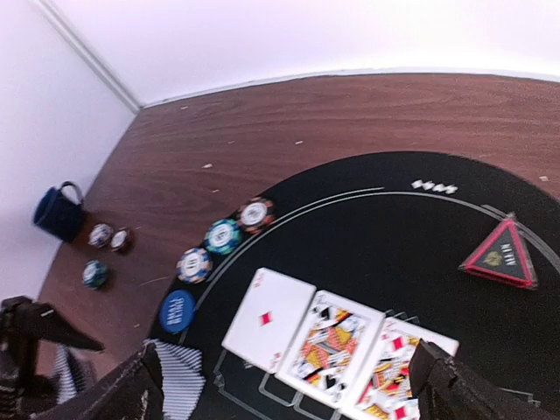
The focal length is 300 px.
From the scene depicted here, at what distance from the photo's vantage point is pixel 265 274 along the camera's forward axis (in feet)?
0.922

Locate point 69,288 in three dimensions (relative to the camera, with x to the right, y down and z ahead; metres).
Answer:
(-0.380, 0.143, 0.417)

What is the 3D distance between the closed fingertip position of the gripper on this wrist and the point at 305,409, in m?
0.152

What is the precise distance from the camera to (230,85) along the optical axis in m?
0.516

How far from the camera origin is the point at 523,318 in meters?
0.165

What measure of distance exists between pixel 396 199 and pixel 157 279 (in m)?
0.291

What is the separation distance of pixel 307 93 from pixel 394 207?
0.759ft

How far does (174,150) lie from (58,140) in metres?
0.341

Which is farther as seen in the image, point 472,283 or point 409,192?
point 409,192

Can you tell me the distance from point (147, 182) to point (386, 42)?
0.428 metres

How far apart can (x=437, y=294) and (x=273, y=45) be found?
417 millimetres

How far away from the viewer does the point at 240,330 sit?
0.260 m

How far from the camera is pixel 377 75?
1.219 feet

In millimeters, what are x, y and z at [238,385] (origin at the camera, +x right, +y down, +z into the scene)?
(-41, 159, 231)

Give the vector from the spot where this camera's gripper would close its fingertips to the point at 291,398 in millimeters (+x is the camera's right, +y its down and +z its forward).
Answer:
(5, 102, 117)

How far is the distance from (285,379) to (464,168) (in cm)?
25.3

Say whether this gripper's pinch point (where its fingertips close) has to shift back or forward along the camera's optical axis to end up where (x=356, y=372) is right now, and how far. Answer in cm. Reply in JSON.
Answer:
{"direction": "forward", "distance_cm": 11.0}

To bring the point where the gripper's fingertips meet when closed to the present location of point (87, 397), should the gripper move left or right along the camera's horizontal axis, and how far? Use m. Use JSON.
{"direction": "left", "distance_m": 0.053}

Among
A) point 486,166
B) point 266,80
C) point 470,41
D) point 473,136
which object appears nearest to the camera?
point 486,166

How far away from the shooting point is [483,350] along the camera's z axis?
0.556 feet

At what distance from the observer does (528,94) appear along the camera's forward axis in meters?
0.257

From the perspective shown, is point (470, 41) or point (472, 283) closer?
point (472, 283)

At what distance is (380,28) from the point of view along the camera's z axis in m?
0.335

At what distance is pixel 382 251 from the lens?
24.6cm

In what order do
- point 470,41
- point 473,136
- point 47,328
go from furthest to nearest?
point 470,41 → point 473,136 → point 47,328

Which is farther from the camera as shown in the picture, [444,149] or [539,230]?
[444,149]

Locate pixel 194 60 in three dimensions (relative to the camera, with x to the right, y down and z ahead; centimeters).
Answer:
(-17.4, -28.5, 51.1)
